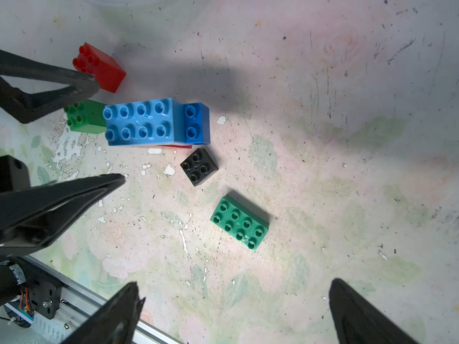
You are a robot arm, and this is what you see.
What is the full left/right, up/down, forward/back move of the jaws toward the light blue long brick at (141, 121) in cm? No need to be exact. Positive means right and up and forward.
-7, 6, 9
What is the full left/right, up/down, forward/back move of the jaws toward the red brick at (100, 68) in cm? No need to be exact. Count right and up and forward as positive.
-16, 9, 20
What is the full left/right, up/down, forward/back move of the jaws toward the green square brick at (85, 117) in cm? No need to be exact. Count right and up and forward as positive.
-19, 4, 19
What is the full left/right, up/down, forward/back move of the jaws toward the dark blue brick at (196, 121) in cm? No need to be exact. Use signs: + is right and up and forward.
-3, 5, 10
Which is closer to the hand's fingertips, the black square brick at (198, 166) or the green long brick at (238, 228)?
green long brick
